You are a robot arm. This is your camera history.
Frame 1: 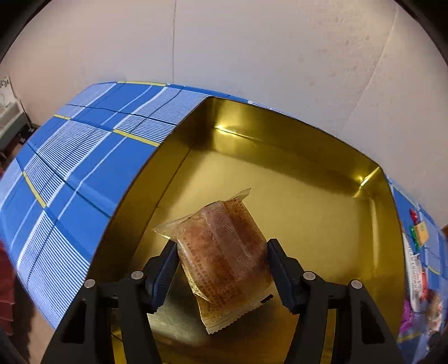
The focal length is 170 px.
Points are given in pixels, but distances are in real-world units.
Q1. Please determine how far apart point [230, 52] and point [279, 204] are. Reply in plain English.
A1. Looks like 29.6 cm.

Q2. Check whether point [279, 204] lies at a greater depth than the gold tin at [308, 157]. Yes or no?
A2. No.

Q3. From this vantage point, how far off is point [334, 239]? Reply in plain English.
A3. Close to 16.3 cm.

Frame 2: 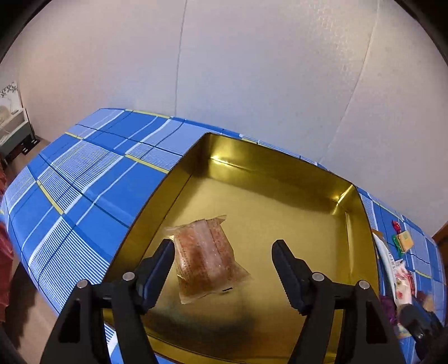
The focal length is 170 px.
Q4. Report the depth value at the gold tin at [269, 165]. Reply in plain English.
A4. About 27.9 cm from the camera.

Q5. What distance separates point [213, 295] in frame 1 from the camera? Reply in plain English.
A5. Approximately 8.9 cm.

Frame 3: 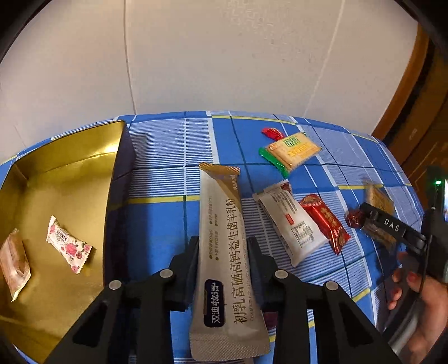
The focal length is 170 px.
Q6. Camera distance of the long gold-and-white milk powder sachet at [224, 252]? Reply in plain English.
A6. It's 10.5 cm away.

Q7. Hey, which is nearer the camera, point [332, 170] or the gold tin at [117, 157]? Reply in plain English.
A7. The closer one is the gold tin at [117, 157].

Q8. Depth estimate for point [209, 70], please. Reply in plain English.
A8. It's roughly 25.8 cm from the lens.

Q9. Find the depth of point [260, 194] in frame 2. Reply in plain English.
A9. Depth: 26.1 cm.

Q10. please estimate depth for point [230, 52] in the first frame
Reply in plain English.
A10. Approximately 24.6 cm.

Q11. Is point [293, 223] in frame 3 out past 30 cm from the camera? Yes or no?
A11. No.

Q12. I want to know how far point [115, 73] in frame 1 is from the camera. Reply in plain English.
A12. Around 32.9 cm.

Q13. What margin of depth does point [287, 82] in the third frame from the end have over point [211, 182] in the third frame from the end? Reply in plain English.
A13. 7.4 cm.

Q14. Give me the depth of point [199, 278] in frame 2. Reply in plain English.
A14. Depth: 15.1 cm.

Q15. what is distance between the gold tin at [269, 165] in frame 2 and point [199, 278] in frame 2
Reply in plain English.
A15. My estimate is 20.8 cm.

